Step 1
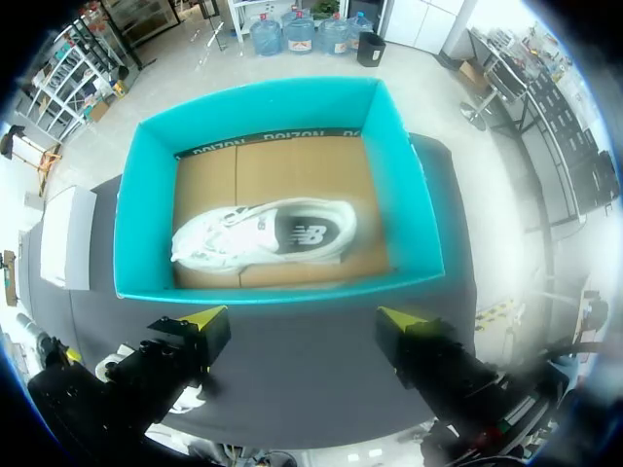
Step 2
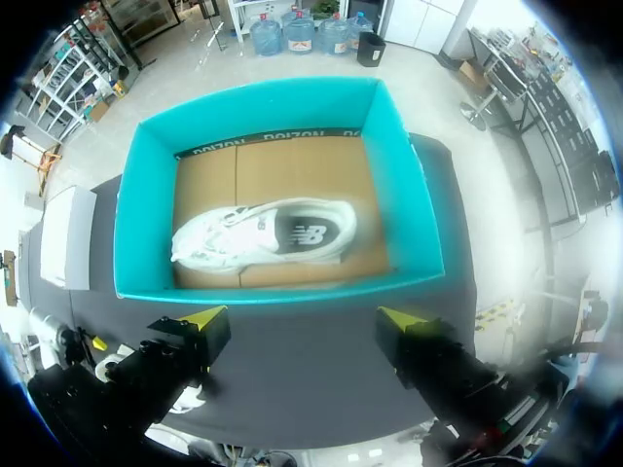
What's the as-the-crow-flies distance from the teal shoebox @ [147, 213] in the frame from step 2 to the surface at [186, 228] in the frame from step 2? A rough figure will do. 0.09m
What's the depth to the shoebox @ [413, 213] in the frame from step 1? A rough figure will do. 0.23m
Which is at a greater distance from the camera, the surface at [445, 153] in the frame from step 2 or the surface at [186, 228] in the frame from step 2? the surface at [445, 153] in the frame from step 2
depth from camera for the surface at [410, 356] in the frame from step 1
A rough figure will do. 0.07m
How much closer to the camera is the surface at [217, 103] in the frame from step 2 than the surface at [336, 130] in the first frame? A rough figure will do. 0.10m
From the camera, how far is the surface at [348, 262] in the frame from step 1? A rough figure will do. 0.33m
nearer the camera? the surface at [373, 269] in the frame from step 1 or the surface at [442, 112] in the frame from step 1 the surface at [373, 269] in the frame from step 1
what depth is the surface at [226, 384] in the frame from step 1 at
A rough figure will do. 0.30m
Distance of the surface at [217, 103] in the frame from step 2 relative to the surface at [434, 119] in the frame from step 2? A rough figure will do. 1.72m
